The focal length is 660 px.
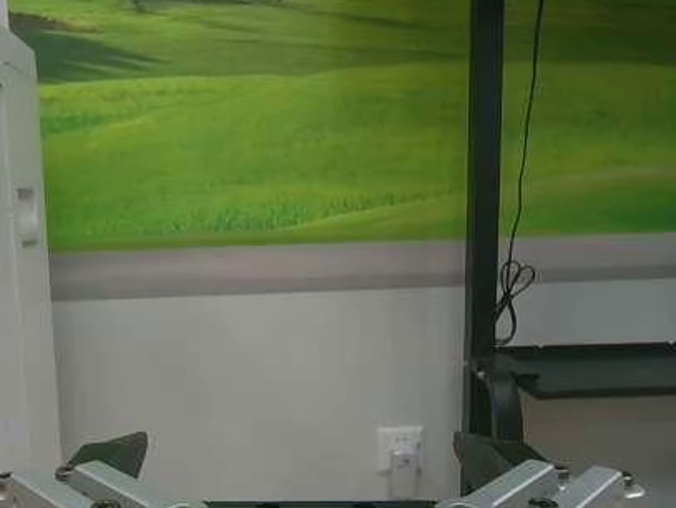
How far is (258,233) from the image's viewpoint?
113.6cm

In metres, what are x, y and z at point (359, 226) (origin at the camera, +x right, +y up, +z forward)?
(0.035, 0.047, 1.164)

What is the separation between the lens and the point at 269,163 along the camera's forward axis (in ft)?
3.703

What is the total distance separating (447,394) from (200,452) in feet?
1.529

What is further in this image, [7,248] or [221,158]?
[221,158]

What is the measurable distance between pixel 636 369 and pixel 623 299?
0.828 ft

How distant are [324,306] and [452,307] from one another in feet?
0.763

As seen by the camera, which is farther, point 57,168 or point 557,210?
point 557,210

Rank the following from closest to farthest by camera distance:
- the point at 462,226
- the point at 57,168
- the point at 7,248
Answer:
the point at 7,248 < the point at 57,168 < the point at 462,226

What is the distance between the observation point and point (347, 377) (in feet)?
3.886

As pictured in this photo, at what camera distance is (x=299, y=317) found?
1.160 metres

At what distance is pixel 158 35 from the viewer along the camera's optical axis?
1.081 m

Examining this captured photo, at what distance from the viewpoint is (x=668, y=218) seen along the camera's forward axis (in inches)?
49.45

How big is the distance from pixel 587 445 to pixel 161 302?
0.841 metres

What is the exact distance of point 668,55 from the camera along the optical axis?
1228 mm

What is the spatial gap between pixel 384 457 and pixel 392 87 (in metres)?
0.661

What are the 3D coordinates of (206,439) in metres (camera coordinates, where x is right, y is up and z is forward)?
(-0.238, -0.336, 1.151)

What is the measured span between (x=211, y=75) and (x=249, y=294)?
1.240 ft

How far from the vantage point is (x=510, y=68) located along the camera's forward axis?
46.53 inches

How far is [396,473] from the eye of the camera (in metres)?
1.188

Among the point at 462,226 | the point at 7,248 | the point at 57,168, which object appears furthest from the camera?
the point at 462,226

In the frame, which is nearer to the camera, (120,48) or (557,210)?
(120,48)

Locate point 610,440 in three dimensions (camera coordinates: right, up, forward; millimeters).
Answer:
(514, -356, 1278)
